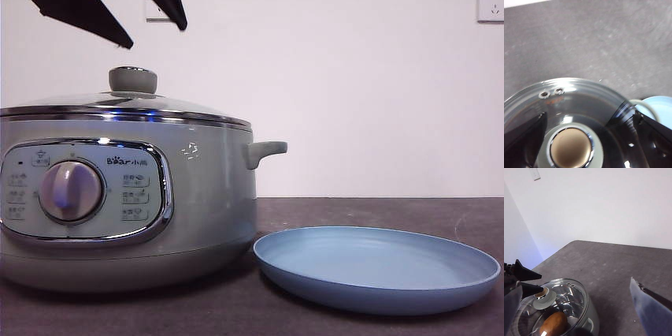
| the brown potato at (553, 325) left/right of gripper | Left |
| forward end effector travel left to the brown potato at (553, 325) | 0.241 metres |
